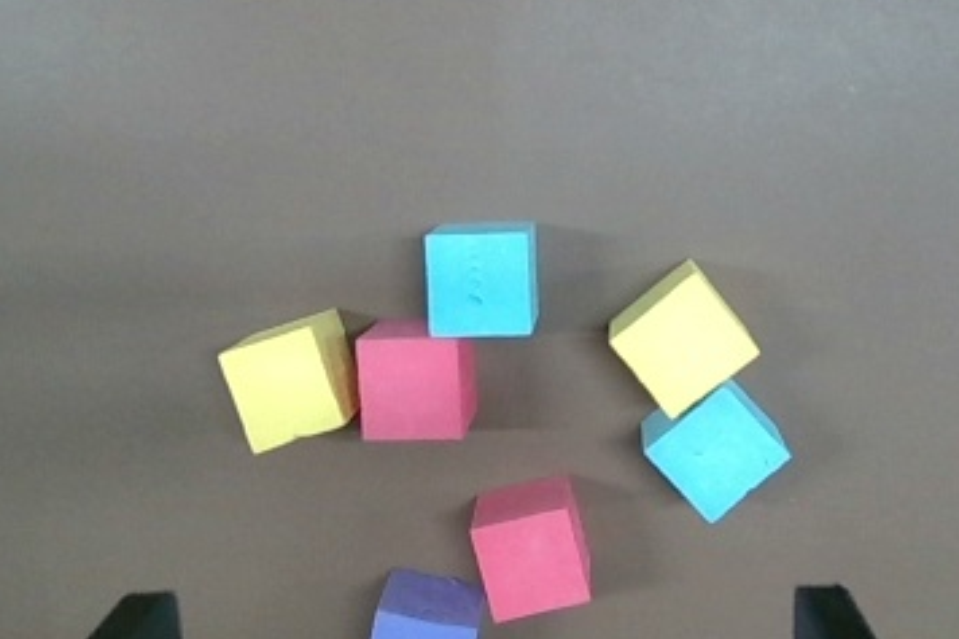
Scanning the image column by column from right to left, which do you reach first, the blue block seen at x=723, y=446 or the blue foam cube seen at x=483, y=279?
=> The blue block.
If the blue block seen at x=723, y=446 were pushed a little toward the left edge of the frame, would it get farther from the centre?
=> No.
If someone at the camera is told to take the rightmost of the two, which do they pick, the blue foam cube seen at x=483, y=279 or the yellow foam cube seen at x=680, y=338?
=> The yellow foam cube.
